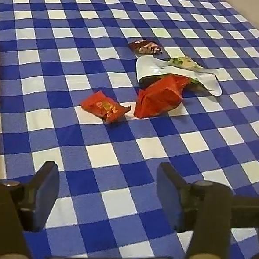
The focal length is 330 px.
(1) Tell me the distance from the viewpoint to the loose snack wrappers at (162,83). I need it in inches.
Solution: The loose snack wrappers at (162,83) sits about 15 inches away.
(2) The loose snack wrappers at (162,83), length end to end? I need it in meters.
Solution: 0.07 meters, roughly.
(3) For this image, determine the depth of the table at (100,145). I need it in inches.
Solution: I'd say 13 inches.
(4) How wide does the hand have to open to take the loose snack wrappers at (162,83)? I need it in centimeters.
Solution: Best guess: 4 centimeters.
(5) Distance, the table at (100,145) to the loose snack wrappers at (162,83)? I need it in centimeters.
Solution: Estimated: 10 centimeters.
